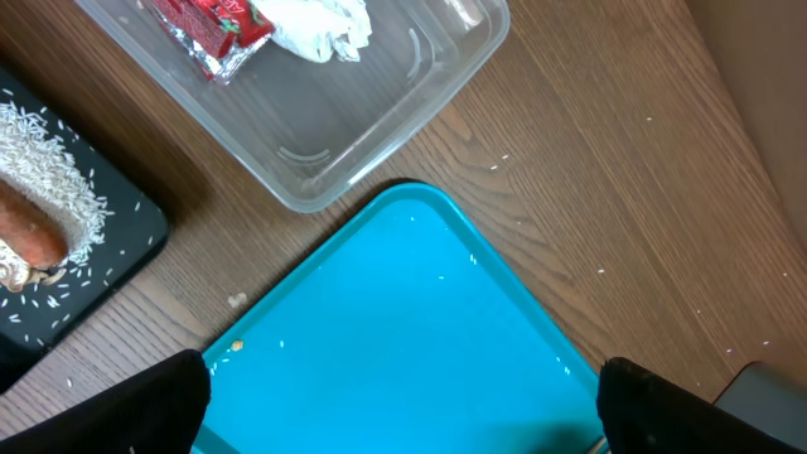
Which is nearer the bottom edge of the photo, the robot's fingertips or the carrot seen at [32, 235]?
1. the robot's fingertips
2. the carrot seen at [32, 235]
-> 1.
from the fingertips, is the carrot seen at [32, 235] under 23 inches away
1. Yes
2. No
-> 1.
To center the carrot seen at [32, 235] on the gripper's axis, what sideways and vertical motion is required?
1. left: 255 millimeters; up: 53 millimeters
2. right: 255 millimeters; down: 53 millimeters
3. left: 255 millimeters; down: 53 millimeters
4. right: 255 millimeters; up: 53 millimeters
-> 3.
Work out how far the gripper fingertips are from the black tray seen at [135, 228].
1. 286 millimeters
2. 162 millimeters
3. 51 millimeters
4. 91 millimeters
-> 1.
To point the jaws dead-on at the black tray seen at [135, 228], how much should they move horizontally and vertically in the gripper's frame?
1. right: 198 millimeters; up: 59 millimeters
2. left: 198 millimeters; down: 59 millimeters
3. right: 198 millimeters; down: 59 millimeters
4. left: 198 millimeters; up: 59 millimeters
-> 2.
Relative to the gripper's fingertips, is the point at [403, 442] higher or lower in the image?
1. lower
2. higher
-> 1.
